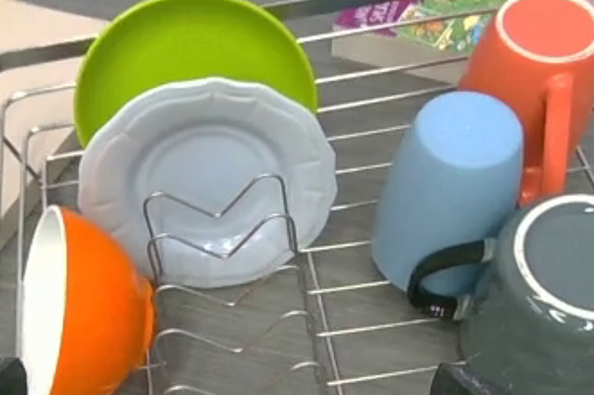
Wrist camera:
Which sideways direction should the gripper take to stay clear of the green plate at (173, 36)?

right

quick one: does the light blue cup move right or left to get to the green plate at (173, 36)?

left

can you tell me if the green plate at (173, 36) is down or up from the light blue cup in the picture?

up

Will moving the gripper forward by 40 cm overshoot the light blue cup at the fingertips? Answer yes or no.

yes

